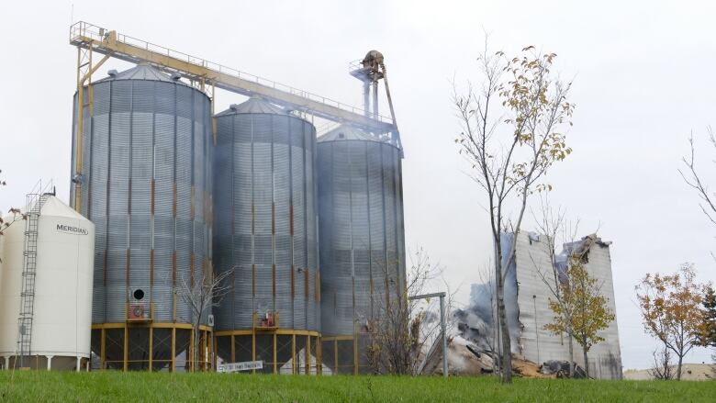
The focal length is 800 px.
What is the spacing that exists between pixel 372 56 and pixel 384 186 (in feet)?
60.0

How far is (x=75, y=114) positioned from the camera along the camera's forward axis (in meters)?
54.7

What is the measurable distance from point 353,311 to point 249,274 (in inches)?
407

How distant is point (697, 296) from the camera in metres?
57.8

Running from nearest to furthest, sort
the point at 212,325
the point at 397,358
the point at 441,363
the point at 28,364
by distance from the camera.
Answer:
the point at 397,358 → the point at 28,364 → the point at 212,325 → the point at 441,363

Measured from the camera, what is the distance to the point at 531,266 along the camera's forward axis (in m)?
75.7

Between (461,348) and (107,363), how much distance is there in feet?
99.3

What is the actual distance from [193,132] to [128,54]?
345 inches

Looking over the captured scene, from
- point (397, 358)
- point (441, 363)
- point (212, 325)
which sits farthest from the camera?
point (441, 363)

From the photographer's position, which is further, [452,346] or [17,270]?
[452,346]

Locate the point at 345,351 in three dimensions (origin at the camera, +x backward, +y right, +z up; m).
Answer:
(-62.59, -0.97, -11.76)

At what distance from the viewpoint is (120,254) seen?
4988cm

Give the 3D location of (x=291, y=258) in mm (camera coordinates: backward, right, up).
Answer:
(-57406, -4797, -4102)

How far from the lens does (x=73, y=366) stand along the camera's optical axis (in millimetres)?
45219

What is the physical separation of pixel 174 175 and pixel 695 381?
35029 millimetres

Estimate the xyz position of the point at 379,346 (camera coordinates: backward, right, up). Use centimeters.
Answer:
(-4634, 126, -844)

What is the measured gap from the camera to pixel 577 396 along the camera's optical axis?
16.8 metres

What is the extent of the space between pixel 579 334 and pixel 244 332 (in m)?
22.7

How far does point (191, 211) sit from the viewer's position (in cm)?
5241

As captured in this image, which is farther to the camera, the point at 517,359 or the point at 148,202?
the point at 517,359

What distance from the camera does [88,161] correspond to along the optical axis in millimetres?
51719

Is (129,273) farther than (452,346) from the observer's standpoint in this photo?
No

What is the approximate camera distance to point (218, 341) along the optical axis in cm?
5691
